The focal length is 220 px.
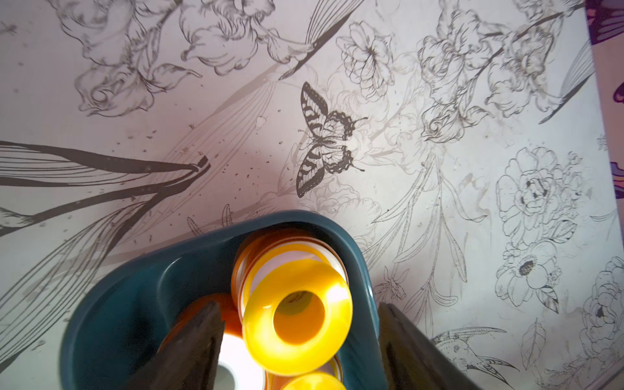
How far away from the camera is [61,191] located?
0.488 feet

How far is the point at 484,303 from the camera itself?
9.56 inches

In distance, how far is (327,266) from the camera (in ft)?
0.377

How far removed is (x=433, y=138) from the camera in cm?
21.4

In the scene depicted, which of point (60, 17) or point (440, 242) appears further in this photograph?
point (440, 242)

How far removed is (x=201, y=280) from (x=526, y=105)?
1.192 ft

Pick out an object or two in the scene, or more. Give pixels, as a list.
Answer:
- yellow-spooled roll [297,317]

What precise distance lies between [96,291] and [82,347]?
32 mm

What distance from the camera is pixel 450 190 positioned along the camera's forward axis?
8.75 inches

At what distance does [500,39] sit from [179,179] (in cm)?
33.0

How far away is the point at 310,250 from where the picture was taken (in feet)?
0.393

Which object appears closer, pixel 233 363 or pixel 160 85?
pixel 233 363

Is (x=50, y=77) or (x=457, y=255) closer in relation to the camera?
(x=50, y=77)

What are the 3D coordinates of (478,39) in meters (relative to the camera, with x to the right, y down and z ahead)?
(0.176, -0.141, 0.218)

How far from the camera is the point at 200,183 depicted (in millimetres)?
168

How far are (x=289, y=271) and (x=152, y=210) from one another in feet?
0.391

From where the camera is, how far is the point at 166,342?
135 mm

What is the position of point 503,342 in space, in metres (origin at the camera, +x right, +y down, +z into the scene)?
(0.233, 0.164, 0.253)
